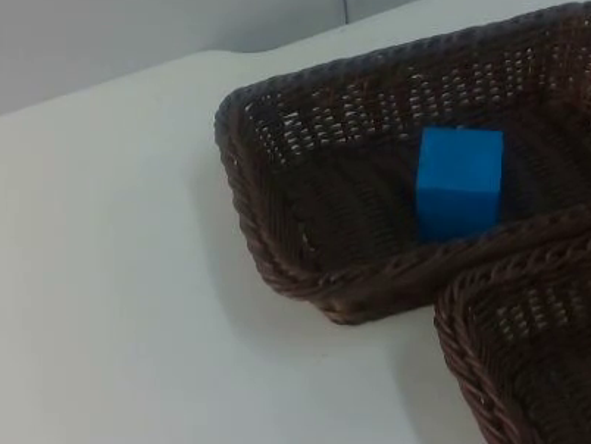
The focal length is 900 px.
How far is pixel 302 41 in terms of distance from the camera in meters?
0.754

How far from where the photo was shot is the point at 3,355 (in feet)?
1.848

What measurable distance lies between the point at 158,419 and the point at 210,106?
0.280 metres

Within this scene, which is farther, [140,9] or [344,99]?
[140,9]

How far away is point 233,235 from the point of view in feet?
2.002

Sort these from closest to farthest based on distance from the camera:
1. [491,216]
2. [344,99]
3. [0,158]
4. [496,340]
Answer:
[496,340], [491,216], [344,99], [0,158]

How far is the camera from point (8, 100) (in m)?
0.727

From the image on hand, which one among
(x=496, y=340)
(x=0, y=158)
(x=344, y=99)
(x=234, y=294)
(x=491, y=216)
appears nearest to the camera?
(x=496, y=340)

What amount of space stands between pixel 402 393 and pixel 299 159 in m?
0.192

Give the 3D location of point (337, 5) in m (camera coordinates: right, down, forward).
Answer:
(0.037, -0.186, 0.787)

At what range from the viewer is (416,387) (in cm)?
50.9

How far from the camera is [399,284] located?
485 millimetres

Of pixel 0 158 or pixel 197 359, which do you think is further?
pixel 0 158

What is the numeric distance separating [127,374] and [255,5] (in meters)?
0.350

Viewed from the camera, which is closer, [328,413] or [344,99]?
[328,413]

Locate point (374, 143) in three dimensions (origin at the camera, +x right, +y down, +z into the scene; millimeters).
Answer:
(55, -55, 631)

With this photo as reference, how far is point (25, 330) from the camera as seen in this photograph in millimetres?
575

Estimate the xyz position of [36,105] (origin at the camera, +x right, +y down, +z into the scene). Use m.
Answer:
(-0.204, -0.092, 0.737)

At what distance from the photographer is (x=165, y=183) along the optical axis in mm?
655

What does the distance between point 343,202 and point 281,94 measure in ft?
0.269

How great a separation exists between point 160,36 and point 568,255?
40.0 centimetres

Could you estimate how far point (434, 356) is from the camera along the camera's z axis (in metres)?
0.522

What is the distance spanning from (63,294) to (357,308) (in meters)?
0.198
